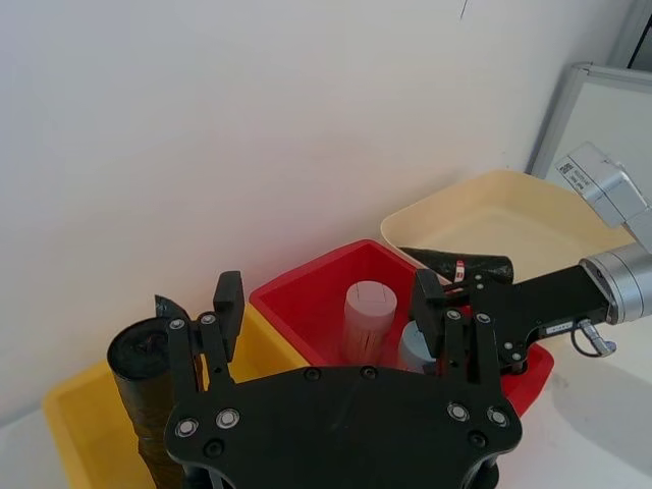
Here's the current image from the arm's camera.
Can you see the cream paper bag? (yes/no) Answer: no
Find a beige tray. Give the pixel, then the depth in centimeters. Answer: 550,219, 70 cm
